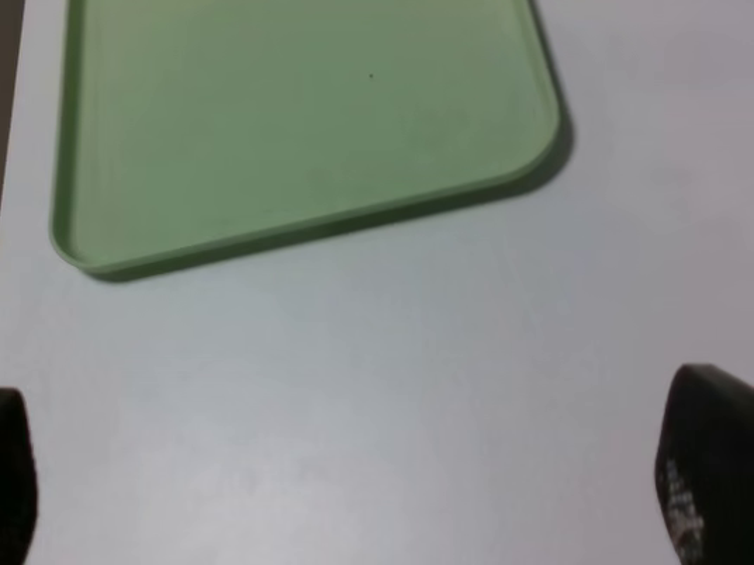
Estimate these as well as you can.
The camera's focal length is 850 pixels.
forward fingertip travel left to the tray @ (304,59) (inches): 9.7
